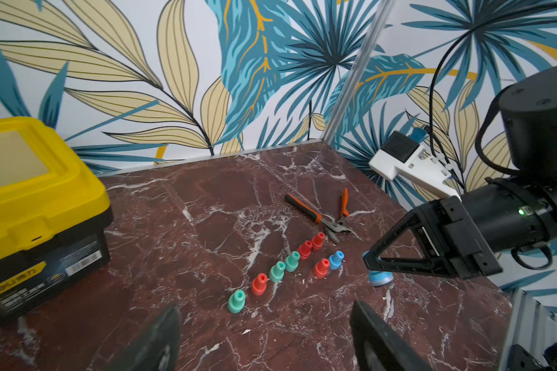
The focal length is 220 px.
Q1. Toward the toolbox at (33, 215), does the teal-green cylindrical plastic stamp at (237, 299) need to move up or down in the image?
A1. up

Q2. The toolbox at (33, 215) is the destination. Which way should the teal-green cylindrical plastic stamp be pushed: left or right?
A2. left

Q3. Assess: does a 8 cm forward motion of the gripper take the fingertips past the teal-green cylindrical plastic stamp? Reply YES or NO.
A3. NO

